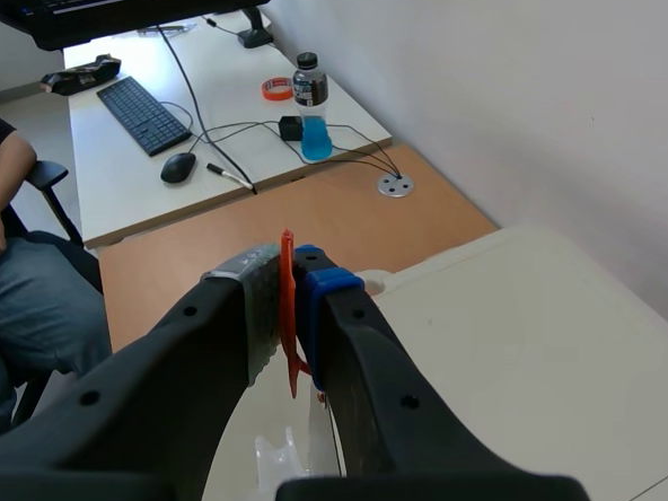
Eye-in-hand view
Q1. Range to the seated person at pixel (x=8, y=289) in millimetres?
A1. 978

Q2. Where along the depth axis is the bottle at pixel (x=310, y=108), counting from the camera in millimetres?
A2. 915

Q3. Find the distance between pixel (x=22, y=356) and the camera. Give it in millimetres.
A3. 1003

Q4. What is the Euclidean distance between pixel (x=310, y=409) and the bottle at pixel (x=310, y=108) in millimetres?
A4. 683

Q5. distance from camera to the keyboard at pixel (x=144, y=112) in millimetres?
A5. 1156

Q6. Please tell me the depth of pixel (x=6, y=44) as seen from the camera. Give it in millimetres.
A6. 2551

